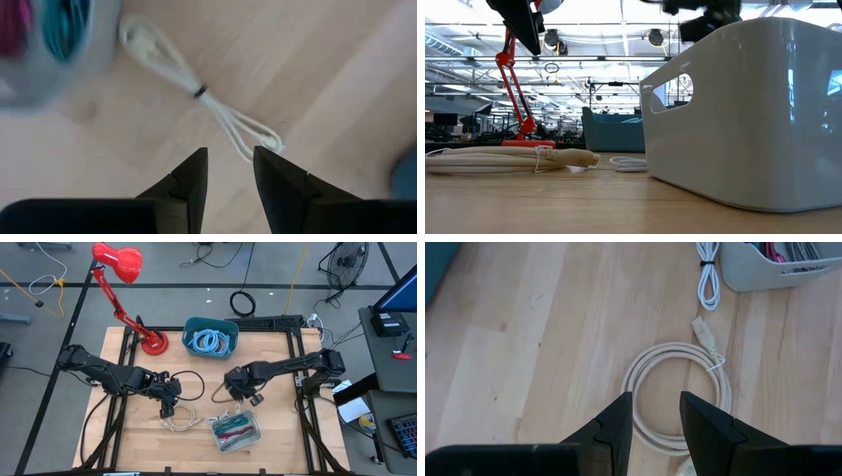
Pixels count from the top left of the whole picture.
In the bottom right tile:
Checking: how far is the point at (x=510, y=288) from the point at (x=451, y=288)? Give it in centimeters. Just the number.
7.4
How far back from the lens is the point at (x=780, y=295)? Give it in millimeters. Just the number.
286
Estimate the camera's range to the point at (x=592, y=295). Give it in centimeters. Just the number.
27.8
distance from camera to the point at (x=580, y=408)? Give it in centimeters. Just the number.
26.2
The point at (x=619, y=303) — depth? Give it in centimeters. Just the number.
27.8
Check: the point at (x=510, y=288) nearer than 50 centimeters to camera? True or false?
True.
